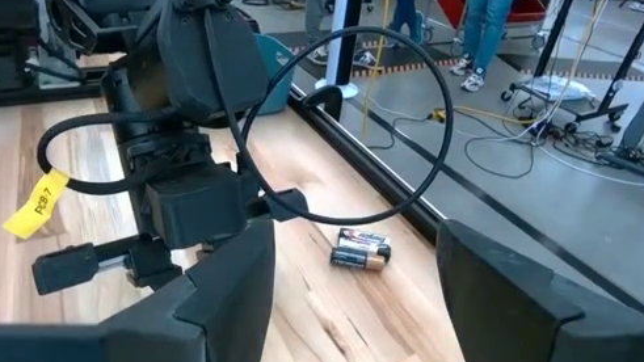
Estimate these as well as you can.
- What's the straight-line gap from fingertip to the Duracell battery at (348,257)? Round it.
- 28 cm
